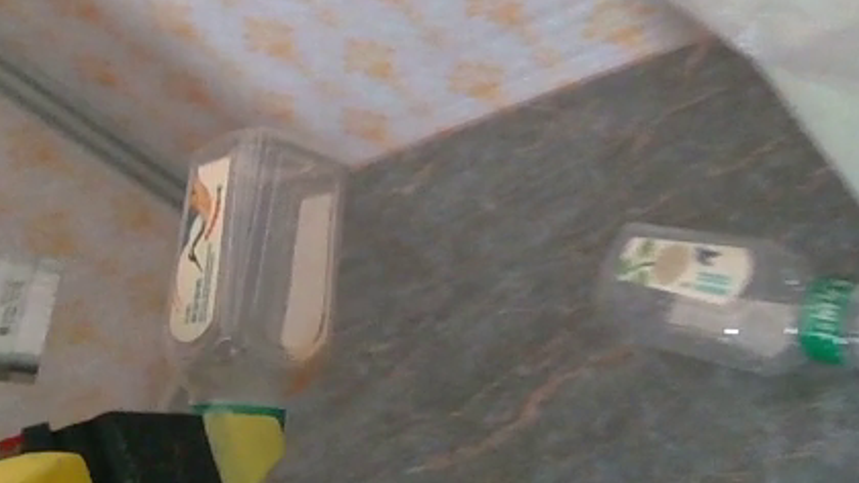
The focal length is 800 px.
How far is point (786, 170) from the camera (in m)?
0.476
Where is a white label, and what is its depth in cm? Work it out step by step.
Position in the image: (708, 273)
Endpoints: (681, 294), (687, 241)
Size in pixels = √((687 - 681)² + (294 - 241)²) = 53 px
Real size ≈ 2.8 cm
Depth = focal length × real size / size in pixels = 800 × 2.8 / 53 = 42.3 cm
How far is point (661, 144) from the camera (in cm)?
55.7
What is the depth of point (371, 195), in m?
0.767
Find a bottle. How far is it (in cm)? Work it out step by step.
Position in the image: (739, 303)
Endpoints: (756, 371), (783, 251)
Size in pixels = √((783 - 756)² + (371 - 251)²) = 123 px
Real size ≈ 6.1 cm
Depth = focal length × real size / size in pixels = 800 × 6.1 / 123 = 39.7 cm
